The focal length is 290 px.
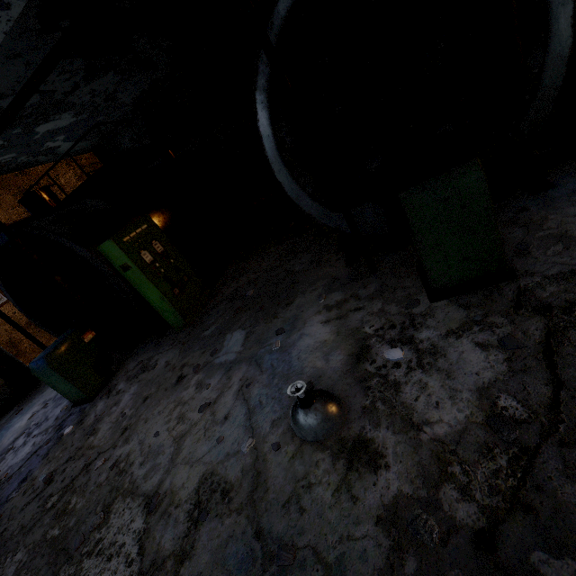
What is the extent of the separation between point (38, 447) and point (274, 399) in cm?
569

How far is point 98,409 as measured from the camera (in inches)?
224

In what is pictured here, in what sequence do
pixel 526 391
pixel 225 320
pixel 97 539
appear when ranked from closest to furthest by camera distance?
pixel 526 391
pixel 97 539
pixel 225 320

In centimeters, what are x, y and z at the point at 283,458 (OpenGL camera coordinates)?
(-5, -163, -276)

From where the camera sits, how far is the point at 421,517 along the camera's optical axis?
73.4 inches

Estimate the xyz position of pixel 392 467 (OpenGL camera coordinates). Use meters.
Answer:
(0.80, -1.38, -2.21)

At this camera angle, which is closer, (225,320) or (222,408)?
(222,408)

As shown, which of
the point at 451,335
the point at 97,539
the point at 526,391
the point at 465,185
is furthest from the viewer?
the point at 97,539

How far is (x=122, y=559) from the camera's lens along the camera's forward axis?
9.18ft

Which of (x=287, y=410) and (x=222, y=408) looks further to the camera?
(x=222, y=408)

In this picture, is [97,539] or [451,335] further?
[97,539]

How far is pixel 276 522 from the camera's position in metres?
2.33

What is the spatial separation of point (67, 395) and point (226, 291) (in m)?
4.10

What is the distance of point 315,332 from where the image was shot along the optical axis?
4.04 metres

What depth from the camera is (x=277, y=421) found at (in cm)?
314

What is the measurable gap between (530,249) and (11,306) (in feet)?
51.6

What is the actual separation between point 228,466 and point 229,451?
172mm

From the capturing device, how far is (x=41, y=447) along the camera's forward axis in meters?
5.69

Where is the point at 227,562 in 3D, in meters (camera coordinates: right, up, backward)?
(-0.48, -2.18, -2.29)

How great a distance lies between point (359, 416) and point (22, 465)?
6.79 m

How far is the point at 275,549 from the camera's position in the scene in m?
2.19

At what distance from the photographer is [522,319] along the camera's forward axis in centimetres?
260

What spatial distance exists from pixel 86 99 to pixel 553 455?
15301mm
